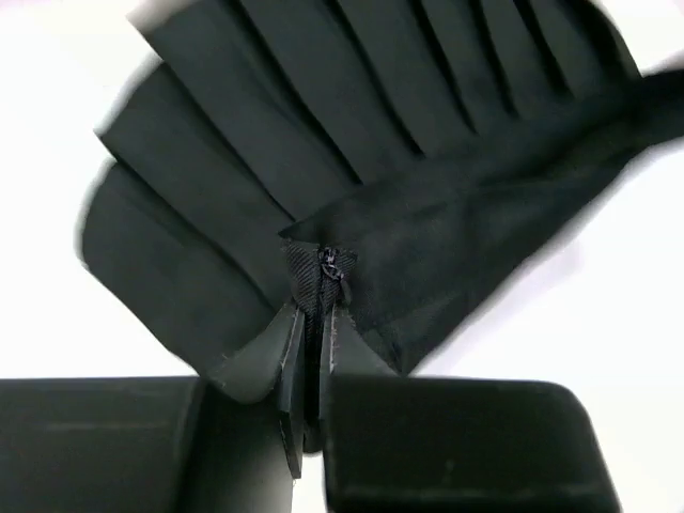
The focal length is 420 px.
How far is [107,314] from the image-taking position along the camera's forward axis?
33.1 cm

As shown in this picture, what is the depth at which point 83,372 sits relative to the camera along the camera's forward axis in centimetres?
31.9

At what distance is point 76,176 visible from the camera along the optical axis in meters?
0.36

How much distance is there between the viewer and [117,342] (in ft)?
1.07

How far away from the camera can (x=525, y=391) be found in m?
0.03

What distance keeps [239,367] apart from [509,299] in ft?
1.10

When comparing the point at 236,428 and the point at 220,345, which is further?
the point at 220,345

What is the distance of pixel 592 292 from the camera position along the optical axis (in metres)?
0.39

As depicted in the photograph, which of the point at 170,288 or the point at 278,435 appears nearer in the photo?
the point at 278,435

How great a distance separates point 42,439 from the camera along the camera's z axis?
0.03 metres

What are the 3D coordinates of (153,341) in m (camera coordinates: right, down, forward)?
(-0.143, 0.064, 0.330)

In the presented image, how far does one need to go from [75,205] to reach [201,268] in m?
0.13

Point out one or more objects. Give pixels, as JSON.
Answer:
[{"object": "clothing", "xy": [353, 139]}]

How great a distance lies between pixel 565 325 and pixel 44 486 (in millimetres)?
425

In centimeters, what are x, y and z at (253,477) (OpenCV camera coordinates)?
(-1.2, 3.2, 6.2)

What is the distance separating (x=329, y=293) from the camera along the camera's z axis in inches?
5.54
